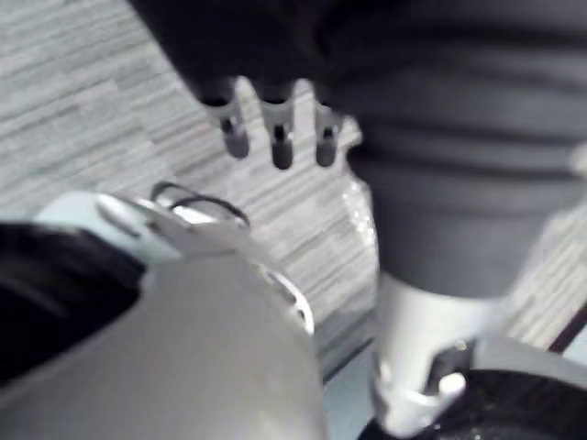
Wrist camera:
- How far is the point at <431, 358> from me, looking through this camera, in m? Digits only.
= 0.145
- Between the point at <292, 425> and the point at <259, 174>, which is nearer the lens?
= point at <292, 425>
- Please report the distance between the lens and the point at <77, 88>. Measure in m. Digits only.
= 0.486
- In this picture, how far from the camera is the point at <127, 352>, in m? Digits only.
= 0.097
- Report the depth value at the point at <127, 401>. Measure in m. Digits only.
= 0.083
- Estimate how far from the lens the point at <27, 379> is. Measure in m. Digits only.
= 0.080
